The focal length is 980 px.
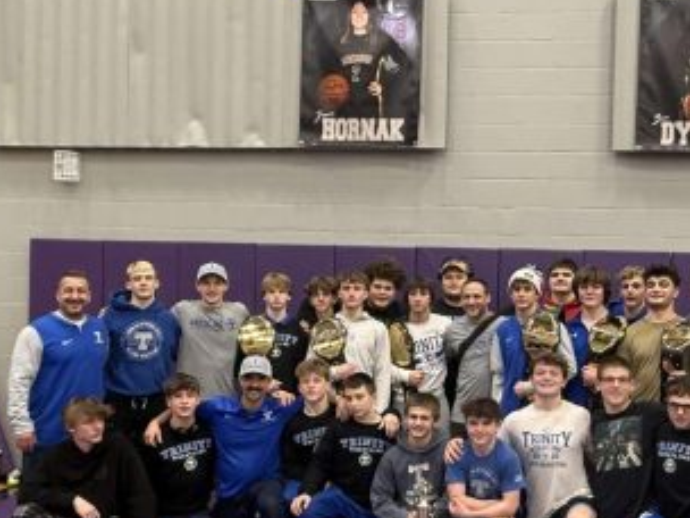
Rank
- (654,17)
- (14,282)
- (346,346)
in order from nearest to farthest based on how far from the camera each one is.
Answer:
(346,346) → (654,17) → (14,282)

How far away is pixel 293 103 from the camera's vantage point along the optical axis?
766cm

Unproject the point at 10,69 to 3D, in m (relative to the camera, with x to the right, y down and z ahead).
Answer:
(-2.63, -1.50, 8.25)

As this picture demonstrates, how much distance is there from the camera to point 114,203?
8.08 metres

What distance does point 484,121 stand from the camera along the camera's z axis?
7.39 m

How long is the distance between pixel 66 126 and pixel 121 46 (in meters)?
0.77

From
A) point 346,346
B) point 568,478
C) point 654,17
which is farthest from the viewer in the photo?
point 654,17

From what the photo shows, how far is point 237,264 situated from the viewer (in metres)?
7.62

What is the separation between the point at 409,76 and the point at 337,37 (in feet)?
2.10

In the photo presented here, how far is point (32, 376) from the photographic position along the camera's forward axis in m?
6.20

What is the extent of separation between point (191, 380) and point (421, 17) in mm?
3380

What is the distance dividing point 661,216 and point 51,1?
16.6 ft

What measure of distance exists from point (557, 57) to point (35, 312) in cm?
451

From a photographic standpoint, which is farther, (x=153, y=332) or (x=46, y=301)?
(x=46, y=301)

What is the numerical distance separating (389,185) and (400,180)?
9 centimetres

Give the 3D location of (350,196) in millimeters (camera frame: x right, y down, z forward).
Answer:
(54, -477, 7590)

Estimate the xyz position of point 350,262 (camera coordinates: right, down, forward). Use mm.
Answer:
(52, 28, 7403)

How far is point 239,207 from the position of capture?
25.6ft

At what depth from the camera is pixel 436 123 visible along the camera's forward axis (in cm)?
737

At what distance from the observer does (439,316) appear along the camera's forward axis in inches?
241

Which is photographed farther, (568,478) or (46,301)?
(46,301)

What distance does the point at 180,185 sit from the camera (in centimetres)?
794
